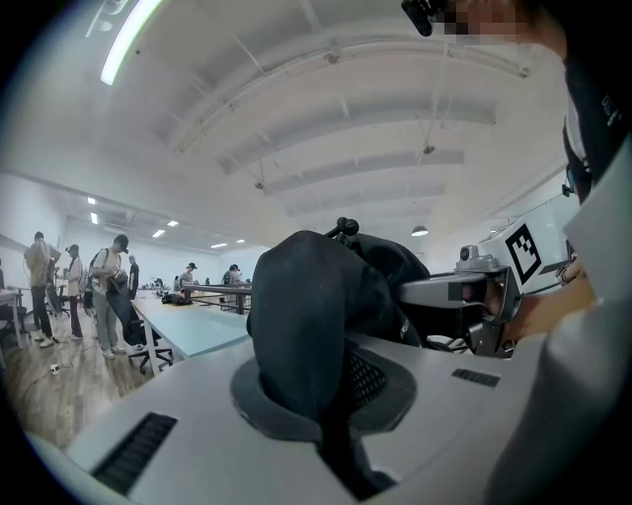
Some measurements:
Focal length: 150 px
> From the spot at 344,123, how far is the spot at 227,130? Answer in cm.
around 208.0 centimeters
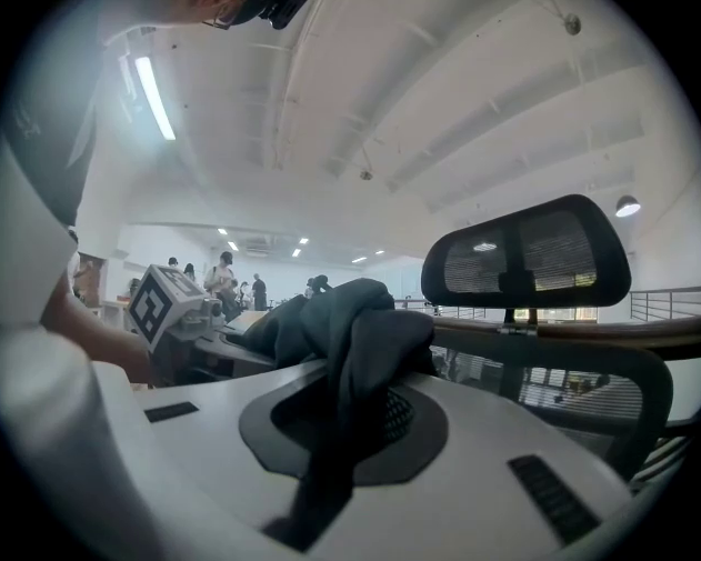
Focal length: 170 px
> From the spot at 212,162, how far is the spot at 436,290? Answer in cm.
around 401.2 centimeters
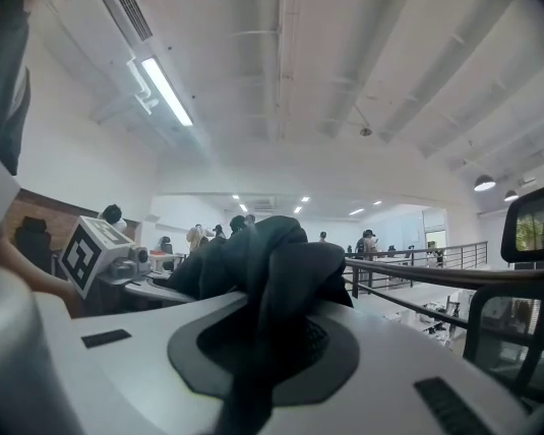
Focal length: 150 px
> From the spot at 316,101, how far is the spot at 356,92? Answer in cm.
around 71.9 centimeters
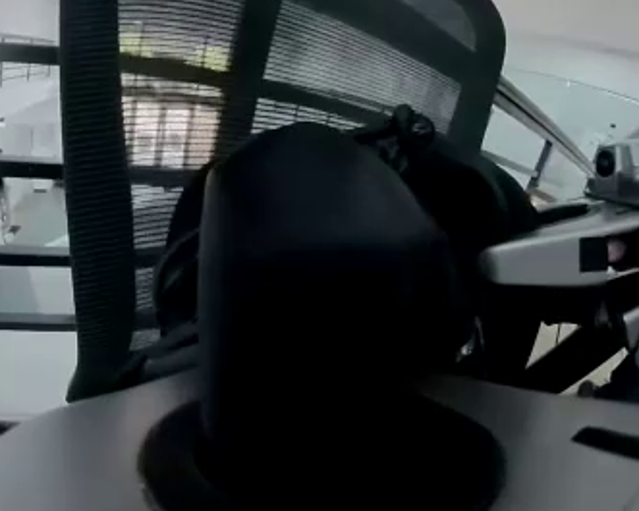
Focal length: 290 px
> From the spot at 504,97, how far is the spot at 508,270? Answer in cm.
around 86.4 centimeters
